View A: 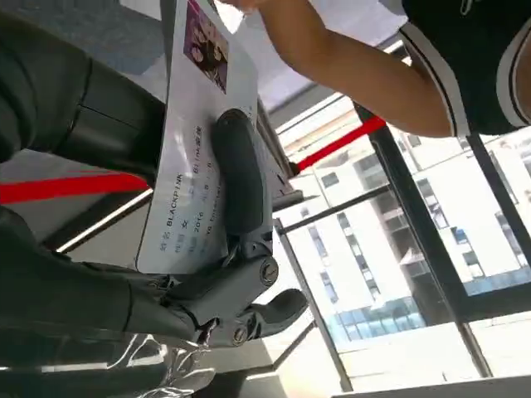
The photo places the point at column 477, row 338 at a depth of 3.01 metres.
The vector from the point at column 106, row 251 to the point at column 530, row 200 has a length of 3.81 metres.
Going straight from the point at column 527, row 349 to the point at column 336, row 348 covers 1.58 metres.
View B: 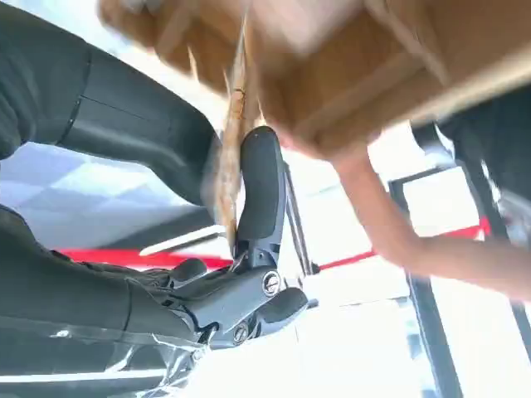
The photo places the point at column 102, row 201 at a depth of 2.73 metres.
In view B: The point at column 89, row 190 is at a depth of 2.46 metres.
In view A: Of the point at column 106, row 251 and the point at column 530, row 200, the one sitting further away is the point at column 106, row 251.
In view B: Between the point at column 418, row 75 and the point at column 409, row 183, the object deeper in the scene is the point at column 409, row 183.
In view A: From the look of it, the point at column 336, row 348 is 3.66 metres from the camera.
